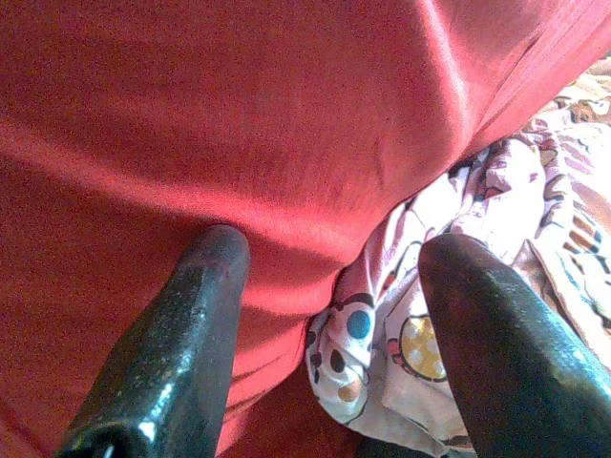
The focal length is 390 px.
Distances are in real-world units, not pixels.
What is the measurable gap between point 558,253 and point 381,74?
439 millimetres

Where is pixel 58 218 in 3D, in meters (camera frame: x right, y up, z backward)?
(-0.053, 0.002, -0.082)

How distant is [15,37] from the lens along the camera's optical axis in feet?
0.200

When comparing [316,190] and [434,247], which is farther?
[316,190]

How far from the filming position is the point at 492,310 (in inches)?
2.67

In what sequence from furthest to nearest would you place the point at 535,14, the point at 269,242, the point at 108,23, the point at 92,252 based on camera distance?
the point at 535,14, the point at 269,242, the point at 92,252, the point at 108,23

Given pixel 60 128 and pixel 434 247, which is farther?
pixel 434 247

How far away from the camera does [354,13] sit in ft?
0.277

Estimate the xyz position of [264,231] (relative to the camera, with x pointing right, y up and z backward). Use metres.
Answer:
(-0.012, -0.001, -0.117)

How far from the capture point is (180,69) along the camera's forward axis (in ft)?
0.248

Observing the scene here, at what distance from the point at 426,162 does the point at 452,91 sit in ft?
0.159

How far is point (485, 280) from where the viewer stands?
0.073m

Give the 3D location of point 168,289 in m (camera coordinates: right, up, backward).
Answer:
(-0.026, -0.012, -0.074)

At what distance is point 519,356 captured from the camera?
0.061 m

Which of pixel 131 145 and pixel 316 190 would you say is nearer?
pixel 131 145

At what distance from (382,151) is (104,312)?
0.333 feet

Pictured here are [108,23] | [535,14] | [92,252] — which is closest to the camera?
[108,23]

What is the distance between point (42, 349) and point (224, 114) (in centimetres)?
8.8

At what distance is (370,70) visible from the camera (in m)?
0.100

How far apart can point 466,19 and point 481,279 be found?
0.291 ft

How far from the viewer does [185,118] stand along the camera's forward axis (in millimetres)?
82

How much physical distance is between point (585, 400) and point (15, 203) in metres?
0.104

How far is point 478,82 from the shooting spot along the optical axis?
6.56 inches
